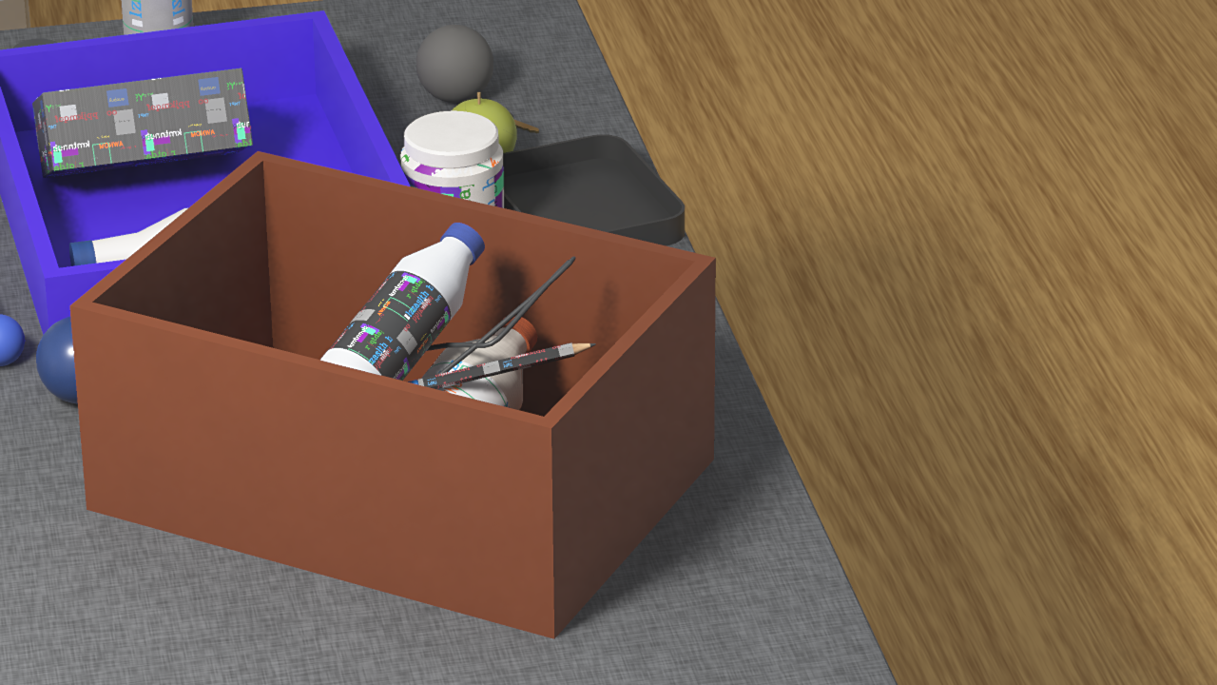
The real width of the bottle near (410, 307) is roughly 5 centimetres.
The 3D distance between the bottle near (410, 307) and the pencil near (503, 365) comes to 8 centimetres.
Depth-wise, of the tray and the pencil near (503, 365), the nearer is the pencil.
